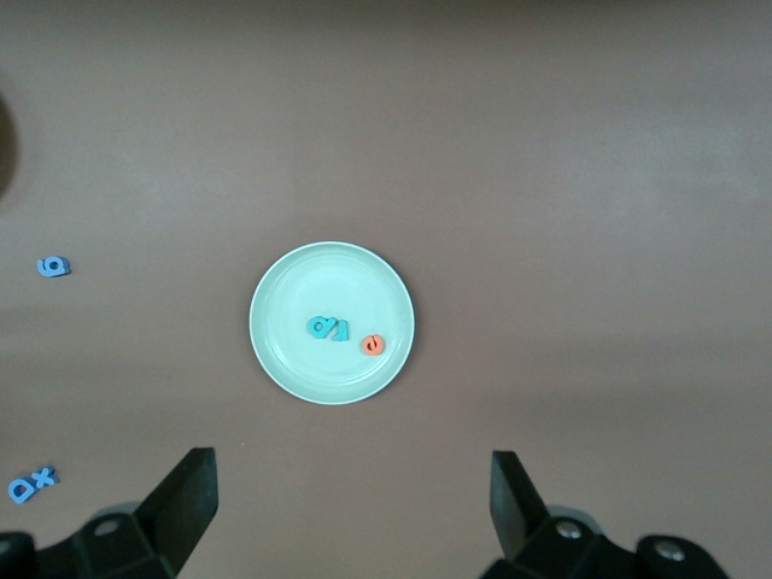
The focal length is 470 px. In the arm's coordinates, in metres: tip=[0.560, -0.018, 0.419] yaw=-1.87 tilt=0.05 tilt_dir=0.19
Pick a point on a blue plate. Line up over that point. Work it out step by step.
Blue plate: at (331, 280)
Going straight down, the gripper lands at: (384, 314)
Offset right in the picture ≈ -0.065 m
Offset up in the picture ≈ 0.043 m
Picture right, in the arm's axes = (cos(yaw), sin(yaw)) = (cos(-1.87), sin(-1.87)) = (-0.295, -0.956)
Picture up, in the arm's axes = (-sin(yaw), cos(yaw)) = (0.956, -0.295)
Move = offset right * picture right + offset up * picture up = -0.065 * (-0.295, -0.956) + 0.043 * (0.956, -0.295) = (0.060, 0.049) m
New position = tip + move = (0.560, -0.018) + (0.060, 0.049) = (0.620, 0.031) m
Length of the move = sqrt(0.060^2 + 0.049^2) = 0.077 m
Already lined up (within 0.02 m)? 0.077 >= 0.02, so no
